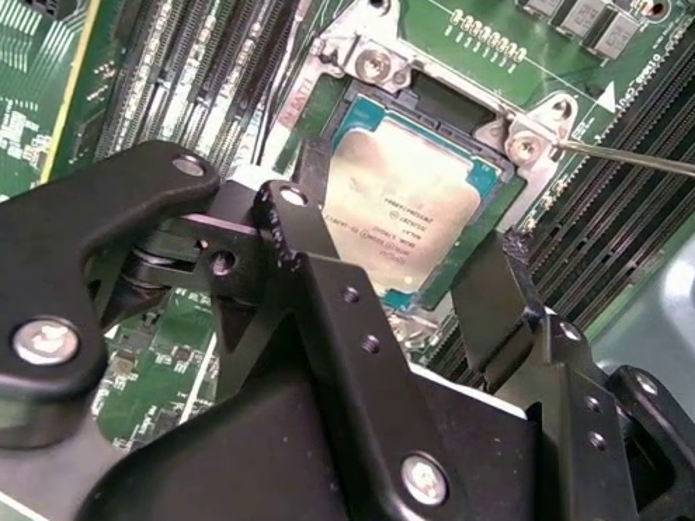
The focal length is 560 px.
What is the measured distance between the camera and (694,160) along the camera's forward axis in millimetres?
154

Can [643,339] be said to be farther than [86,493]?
Yes

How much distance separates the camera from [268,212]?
0.349 ft

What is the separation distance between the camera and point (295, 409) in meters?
0.070

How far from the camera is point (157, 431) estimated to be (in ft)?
0.686

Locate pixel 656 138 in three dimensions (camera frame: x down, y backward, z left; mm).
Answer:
(-34, -149, -86)

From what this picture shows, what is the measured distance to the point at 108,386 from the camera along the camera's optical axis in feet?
0.646

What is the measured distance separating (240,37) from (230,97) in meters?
0.015

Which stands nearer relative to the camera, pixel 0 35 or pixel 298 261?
pixel 298 261

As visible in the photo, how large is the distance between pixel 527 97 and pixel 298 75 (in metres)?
0.060

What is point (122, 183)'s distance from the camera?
0.090 meters

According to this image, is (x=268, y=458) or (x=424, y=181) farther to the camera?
(x=424, y=181)

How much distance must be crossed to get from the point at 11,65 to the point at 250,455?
4.97 inches

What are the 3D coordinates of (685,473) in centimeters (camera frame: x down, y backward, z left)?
(3.7, -9.4, -5.8)

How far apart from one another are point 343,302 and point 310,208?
0.032m

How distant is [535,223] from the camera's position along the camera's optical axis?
16.5cm

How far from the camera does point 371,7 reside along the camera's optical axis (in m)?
0.131

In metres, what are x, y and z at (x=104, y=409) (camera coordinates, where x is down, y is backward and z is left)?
(0.053, -0.203, 0.087)

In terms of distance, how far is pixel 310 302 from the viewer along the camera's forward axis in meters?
0.083

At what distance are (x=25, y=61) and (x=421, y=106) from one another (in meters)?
0.100

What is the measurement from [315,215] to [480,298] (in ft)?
0.174

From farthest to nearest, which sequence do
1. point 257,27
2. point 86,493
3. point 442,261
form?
1. point 442,261
2. point 257,27
3. point 86,493

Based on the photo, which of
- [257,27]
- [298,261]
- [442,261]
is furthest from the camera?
[442,261]
